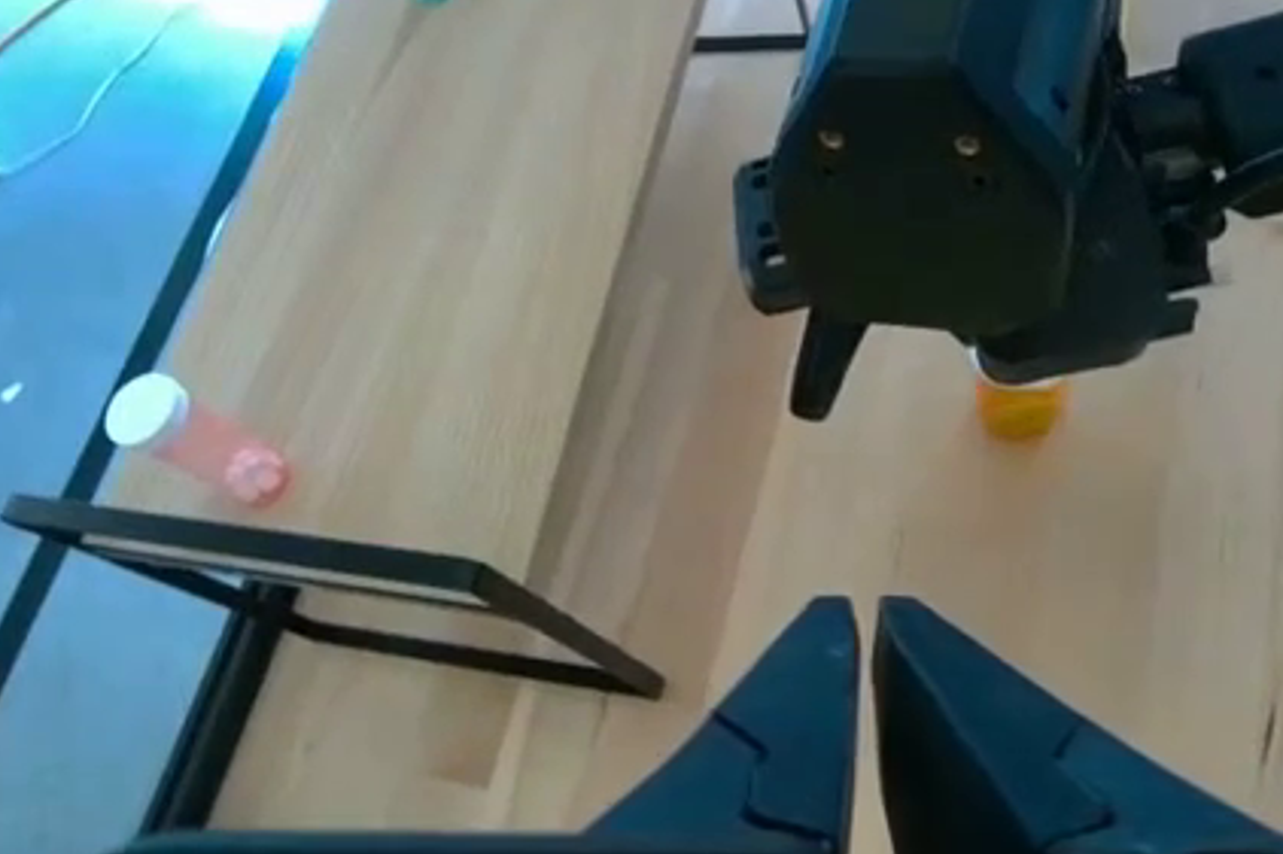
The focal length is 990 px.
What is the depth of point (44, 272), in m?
1.854
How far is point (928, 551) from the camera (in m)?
0.460
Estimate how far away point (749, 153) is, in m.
0.577
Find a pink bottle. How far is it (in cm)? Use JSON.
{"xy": [159, 420], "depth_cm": 32.4}
